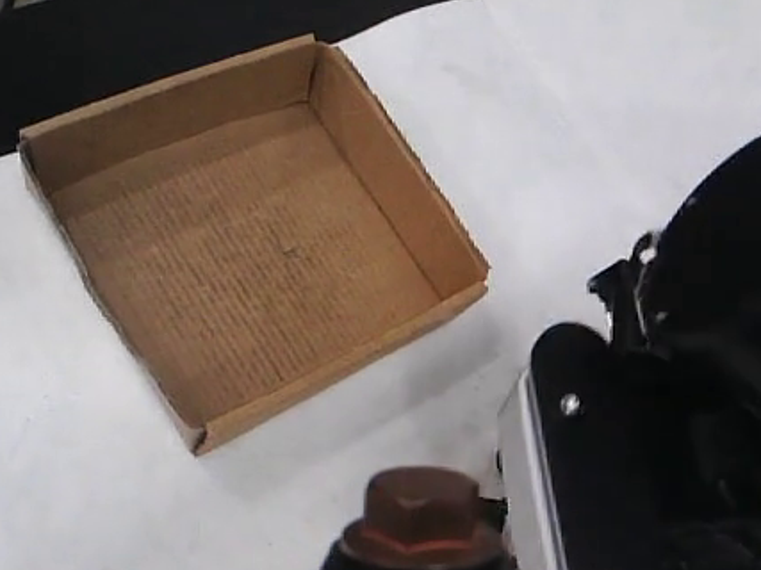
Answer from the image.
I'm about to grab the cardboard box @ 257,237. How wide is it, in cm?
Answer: Best guess: 16.5cm.
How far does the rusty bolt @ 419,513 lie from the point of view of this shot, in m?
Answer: Its depth is about 0.104m.
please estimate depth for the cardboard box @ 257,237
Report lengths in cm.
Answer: The camera is 42.8cm from the cardboard box @ 257,237.
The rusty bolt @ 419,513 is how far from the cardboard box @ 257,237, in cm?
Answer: I'd say 34.0cm.
